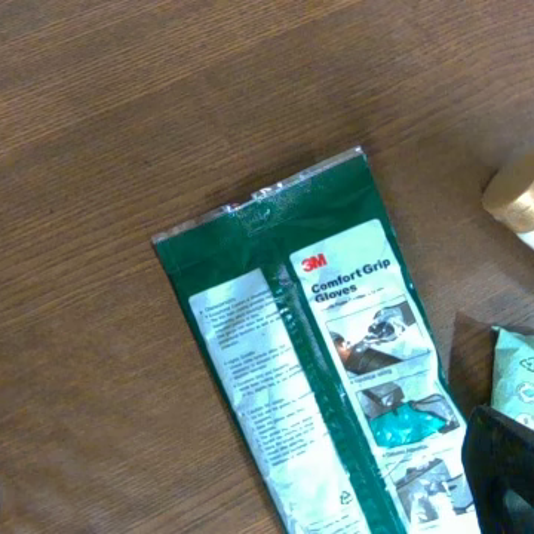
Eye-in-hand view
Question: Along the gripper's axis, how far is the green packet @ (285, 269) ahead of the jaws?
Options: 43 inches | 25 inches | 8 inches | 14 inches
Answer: 8 inches

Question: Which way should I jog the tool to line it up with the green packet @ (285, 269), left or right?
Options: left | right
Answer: right

